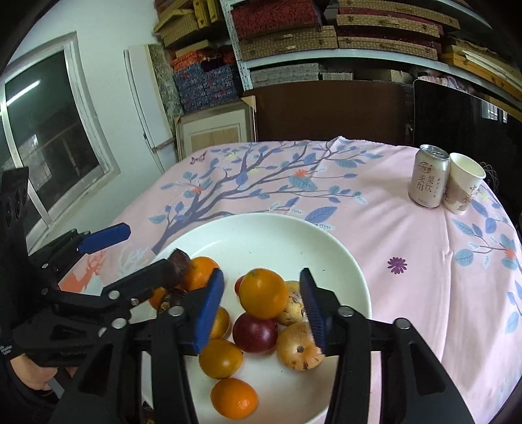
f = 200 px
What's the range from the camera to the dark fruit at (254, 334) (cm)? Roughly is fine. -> 14 centimeters
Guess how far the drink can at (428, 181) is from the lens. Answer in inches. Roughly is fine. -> 9 inches
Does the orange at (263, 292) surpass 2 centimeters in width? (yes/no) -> yes
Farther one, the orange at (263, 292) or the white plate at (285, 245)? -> the white plate
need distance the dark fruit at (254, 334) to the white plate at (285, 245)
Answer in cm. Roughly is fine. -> 12 centimeters
